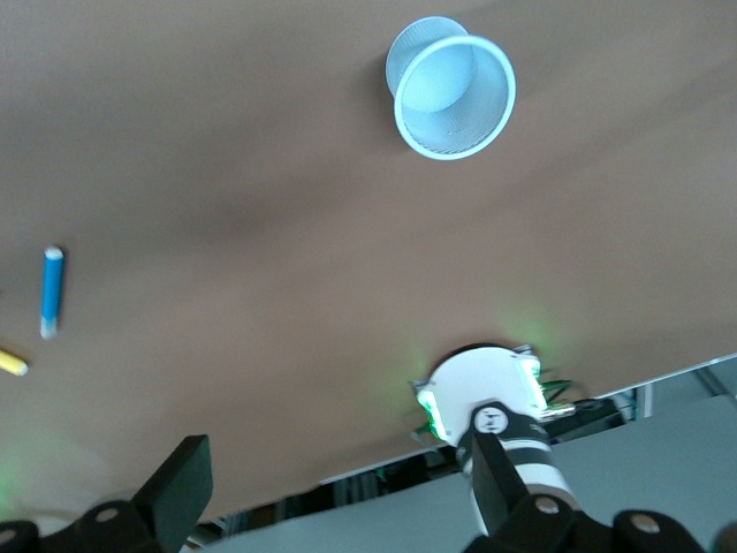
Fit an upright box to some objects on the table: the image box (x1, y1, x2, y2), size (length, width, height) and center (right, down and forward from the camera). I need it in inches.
1. light blue mesh cup: [386, 16, 516, 160]; [3.4, 3.4, 3.8]; [2.3, -6.2, 14.2] in

